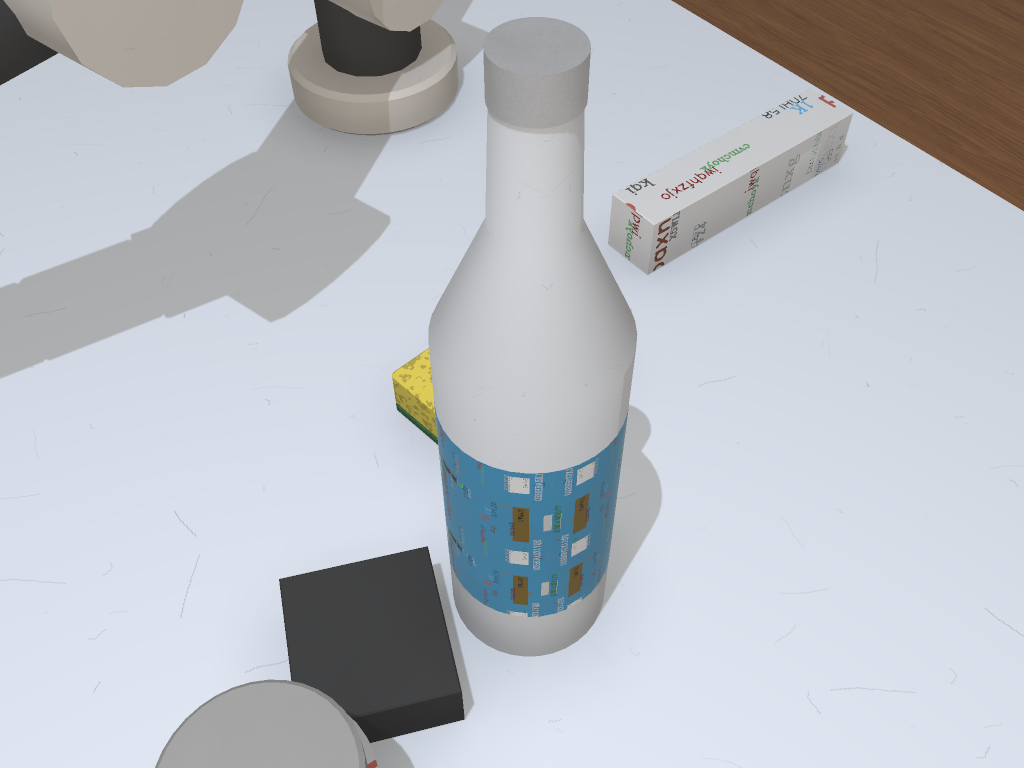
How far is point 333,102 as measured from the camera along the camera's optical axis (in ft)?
2.418

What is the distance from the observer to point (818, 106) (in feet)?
2.314

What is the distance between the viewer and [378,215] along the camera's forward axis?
0.698 m

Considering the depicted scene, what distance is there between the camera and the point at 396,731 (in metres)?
0.457

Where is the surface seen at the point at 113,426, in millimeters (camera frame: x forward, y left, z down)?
(580, 227, 24)

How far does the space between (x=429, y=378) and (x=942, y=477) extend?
28.5 centimetres

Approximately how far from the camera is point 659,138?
0.754 metres

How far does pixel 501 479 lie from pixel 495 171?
12.4 centimetres

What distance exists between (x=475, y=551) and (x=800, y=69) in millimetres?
2353

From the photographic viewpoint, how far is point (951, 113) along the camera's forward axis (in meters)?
2.381

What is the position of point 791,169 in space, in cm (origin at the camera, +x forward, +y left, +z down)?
(69.4, -19.1, -14.6)

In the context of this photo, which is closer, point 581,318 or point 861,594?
point 581,318

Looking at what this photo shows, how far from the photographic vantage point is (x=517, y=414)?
0.348m

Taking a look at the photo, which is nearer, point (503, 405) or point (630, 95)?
point (503, 405)

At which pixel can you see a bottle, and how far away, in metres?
(532,362), 0.338 metres

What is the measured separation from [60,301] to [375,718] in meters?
0.363

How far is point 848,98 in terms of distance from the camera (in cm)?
242.2

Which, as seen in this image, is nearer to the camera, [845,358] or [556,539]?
[556,539]
